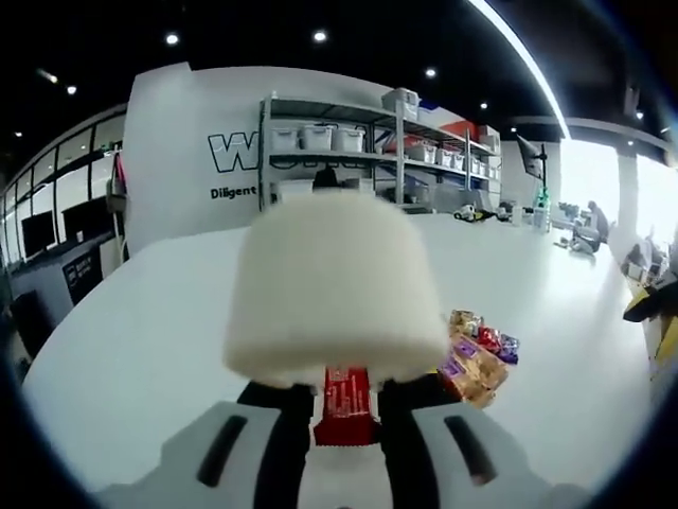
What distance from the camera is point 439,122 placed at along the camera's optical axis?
10.571 feet

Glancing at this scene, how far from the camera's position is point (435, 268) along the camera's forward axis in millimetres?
410

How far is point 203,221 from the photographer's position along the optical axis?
80.68 inches

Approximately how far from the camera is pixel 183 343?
0.621 ft

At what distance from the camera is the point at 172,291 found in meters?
0.305

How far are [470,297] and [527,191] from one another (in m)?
5.251

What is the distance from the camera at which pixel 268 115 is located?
61.49 inches

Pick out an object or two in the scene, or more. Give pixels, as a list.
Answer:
- red snack bar (346, 406)

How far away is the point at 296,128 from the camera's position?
183.3cm

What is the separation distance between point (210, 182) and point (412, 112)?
8.204 ft

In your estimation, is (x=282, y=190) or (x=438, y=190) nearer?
(x=282, y=190)

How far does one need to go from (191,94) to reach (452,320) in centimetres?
285.0

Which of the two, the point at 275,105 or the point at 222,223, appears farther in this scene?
the point at 222,223

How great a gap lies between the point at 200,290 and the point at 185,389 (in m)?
0.221

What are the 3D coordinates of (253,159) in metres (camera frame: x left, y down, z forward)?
(0.992, -1.054, 2.163)

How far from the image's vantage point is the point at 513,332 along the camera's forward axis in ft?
0.660

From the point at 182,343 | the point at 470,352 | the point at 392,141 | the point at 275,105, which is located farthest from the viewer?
the point at 392,141

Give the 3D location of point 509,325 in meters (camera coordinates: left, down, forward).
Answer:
(-0.210, 0.088, 0.216)
